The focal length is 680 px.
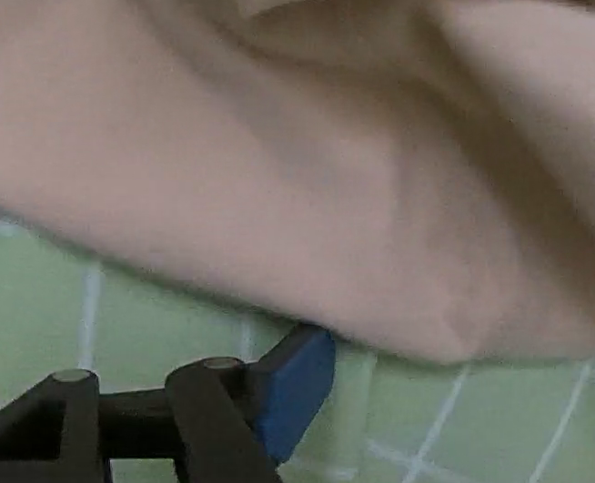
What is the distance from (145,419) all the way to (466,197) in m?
0.086

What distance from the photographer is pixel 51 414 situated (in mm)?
95

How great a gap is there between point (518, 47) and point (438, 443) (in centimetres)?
8.9

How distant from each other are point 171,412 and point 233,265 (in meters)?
0.043

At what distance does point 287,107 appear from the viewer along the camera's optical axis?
0.445 feet

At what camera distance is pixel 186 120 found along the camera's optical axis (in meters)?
0.133

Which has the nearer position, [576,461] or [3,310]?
[3,310]

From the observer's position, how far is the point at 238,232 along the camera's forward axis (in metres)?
0.134

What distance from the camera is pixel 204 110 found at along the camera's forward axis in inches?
5.29

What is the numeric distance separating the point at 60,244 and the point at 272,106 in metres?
0.051

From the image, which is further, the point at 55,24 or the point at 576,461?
the point at 576,461

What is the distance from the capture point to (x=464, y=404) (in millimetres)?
150

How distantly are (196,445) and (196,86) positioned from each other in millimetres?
76

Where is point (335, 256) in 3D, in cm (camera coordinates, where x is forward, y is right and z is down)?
(13.8, 0.8, 0.3)

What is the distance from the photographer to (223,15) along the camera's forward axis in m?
0.131

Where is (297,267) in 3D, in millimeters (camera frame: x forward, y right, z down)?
(136, 0, 5)

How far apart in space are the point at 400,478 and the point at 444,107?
8.4 centimetres

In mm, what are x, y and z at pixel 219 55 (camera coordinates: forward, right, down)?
(133, -17, -37)

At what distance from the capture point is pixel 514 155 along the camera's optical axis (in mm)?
143

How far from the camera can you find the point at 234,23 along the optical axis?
13.2cm
